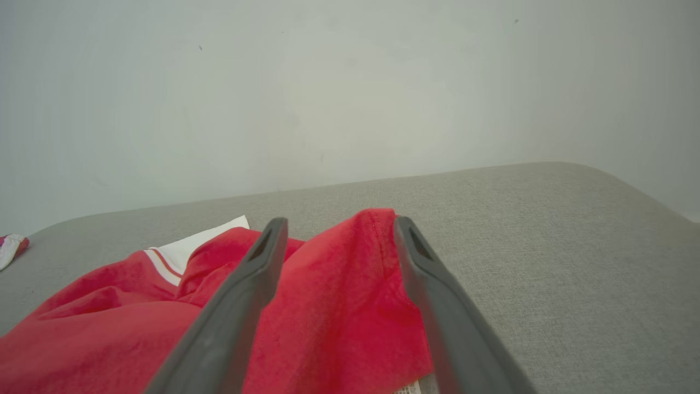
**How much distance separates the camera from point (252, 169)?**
Approximately 23.3 inches

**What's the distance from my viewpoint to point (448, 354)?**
Approximately 2.4 inches

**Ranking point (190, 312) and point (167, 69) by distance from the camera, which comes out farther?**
Point (167, 69)

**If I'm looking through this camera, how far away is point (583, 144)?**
Approximately 20.3 inches

